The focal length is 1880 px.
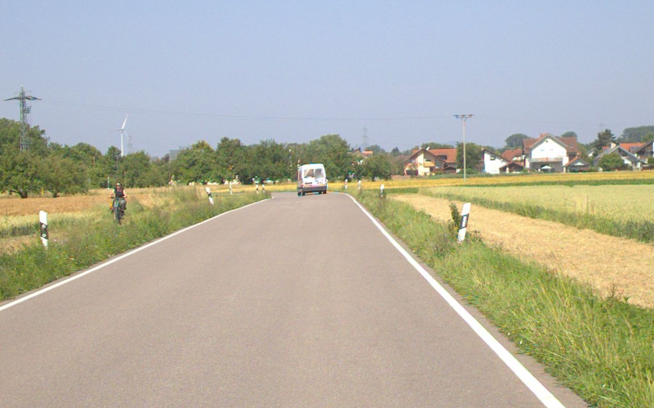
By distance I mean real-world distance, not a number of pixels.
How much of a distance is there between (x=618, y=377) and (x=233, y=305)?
32.1ft

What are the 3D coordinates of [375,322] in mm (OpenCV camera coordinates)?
(487, 1191, 18958)

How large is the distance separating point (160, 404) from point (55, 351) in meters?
4.58

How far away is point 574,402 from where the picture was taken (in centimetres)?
1262

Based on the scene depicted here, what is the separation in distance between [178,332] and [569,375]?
17.8ft

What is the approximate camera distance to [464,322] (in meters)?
19.3

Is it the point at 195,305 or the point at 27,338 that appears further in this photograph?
the point at 195,305

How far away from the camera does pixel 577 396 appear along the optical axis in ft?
42.5

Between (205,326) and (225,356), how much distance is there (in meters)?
3.24

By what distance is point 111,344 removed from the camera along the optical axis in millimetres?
17263

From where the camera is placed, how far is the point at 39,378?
14497 millimetres

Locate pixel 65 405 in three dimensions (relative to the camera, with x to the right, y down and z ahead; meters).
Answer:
(-1.76, 1.35, 12.71)

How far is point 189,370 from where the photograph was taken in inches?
573

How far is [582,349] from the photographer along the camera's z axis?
14.0m

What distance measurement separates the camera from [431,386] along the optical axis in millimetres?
13528

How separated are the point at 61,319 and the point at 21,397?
301 inches

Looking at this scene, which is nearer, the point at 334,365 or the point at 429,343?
the point at 334,365

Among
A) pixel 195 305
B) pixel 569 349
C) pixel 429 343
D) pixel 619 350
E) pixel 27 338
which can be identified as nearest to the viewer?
pixel 619 350

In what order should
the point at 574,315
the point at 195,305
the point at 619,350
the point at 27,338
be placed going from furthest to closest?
the point at 195,305 > the point at 27,338 > the point at 574,315 > the point at 619,350

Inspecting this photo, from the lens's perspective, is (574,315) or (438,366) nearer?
(438,366)

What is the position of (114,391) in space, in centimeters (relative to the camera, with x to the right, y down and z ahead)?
(-151, 133, 1339)

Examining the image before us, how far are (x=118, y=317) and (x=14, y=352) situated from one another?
344cm

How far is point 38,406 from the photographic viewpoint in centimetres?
1276
